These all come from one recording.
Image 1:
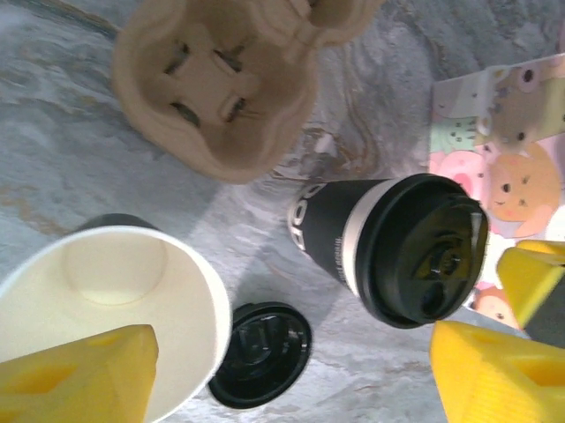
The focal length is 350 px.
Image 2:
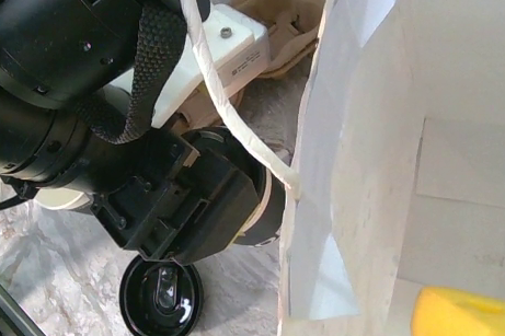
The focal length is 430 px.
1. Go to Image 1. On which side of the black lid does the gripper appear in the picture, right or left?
left
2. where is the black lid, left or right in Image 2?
left
